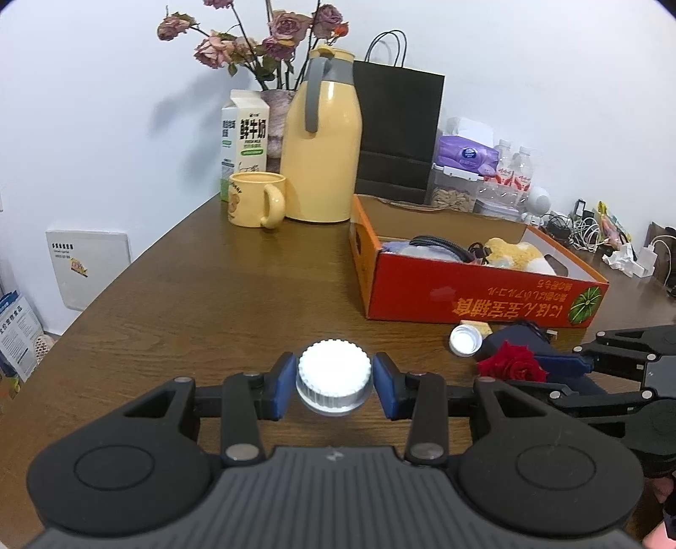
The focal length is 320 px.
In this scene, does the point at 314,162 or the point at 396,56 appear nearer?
the point at 314,162

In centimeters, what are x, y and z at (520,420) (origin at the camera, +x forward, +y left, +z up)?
(6.4, -4.6, -3.5)

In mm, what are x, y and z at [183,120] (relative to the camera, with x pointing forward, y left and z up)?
(668, 392, 416)

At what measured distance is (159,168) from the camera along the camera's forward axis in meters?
0.723

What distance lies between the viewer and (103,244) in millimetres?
809

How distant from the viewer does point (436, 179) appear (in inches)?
25.09

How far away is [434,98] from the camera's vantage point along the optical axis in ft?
1.817

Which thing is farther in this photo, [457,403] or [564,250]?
[564,250]

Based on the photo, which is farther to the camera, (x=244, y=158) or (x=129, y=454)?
(x=244, y=158)

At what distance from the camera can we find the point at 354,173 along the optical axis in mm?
545

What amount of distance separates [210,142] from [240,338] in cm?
64.2

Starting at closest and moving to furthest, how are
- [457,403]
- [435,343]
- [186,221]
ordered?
[457,403] → [435,343] → [186,221]

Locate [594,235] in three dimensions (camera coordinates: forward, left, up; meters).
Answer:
(0.708, -0.779, 0.142)

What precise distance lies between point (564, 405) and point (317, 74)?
0.486 m

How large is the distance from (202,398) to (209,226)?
1.448 ft

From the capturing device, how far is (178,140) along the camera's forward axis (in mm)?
692

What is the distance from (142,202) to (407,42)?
2.715ft

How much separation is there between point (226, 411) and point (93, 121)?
3.344ft

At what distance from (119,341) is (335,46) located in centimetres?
73.5

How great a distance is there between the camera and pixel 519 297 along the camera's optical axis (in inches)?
11.58

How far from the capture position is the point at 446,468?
0.056m

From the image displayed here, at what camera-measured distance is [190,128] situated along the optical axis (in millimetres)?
679

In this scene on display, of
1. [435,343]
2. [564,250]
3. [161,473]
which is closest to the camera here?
[161,473]
